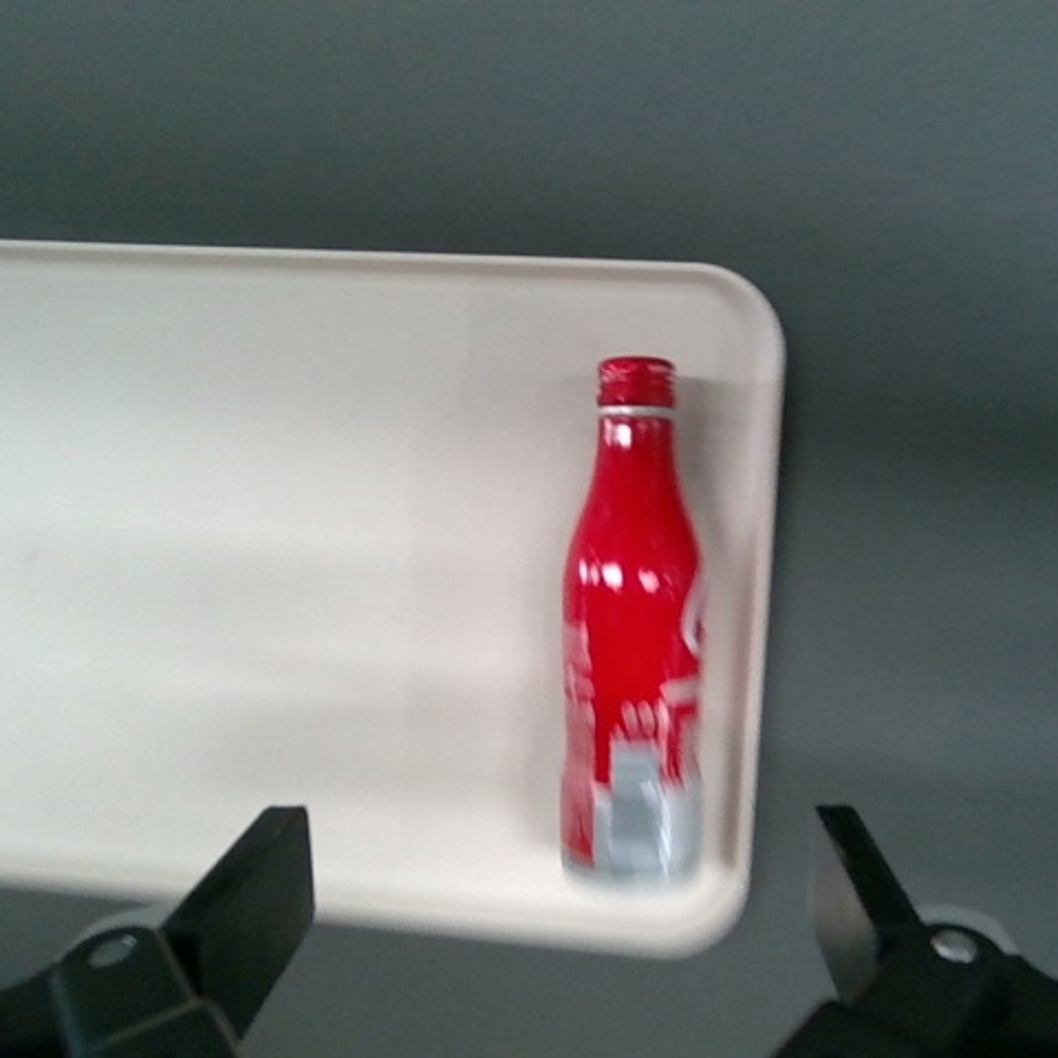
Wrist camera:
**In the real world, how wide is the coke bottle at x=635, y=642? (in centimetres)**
5.1 cm

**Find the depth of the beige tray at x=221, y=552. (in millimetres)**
360 mm

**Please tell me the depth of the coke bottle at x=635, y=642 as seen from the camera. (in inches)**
12.2 in

